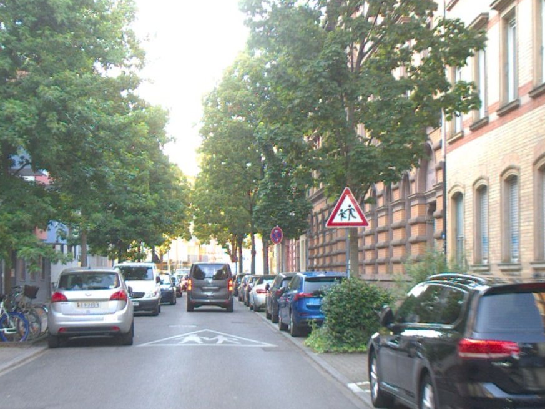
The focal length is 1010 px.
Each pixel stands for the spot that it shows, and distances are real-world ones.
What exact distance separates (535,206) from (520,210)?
0.99 m

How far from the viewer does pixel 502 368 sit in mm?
7818

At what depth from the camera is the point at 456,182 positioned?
27.5m

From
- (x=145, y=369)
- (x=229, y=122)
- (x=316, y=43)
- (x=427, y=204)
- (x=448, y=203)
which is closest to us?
(x=145, y=369)

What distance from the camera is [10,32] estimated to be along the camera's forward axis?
2116cm

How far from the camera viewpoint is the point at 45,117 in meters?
20.4

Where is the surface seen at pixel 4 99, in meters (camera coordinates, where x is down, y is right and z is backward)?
(-2.09, -5.60, -20.99)

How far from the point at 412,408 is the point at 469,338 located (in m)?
2.93

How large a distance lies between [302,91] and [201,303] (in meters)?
20.6

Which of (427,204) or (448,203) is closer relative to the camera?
(448,203)

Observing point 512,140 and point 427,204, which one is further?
point 427,204

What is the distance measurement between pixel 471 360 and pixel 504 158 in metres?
15.9

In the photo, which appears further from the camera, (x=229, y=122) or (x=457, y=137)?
(x=229, y=122)

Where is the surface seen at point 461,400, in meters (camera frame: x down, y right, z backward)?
(1.45, 1.47, -7.81)

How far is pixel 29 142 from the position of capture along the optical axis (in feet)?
67.3

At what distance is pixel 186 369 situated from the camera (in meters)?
15.7

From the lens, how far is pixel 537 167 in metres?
21.0

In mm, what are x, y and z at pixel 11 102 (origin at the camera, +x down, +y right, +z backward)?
(-2199, -5893, -22745)

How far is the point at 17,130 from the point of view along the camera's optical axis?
20129mm

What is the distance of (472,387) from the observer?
25.7ft

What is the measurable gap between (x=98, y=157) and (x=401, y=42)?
7.47m

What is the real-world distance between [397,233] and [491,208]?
38.0ft

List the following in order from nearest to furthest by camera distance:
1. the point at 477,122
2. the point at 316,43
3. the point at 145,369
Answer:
the point at 145,369
the point at 316,43
the point at 477,122
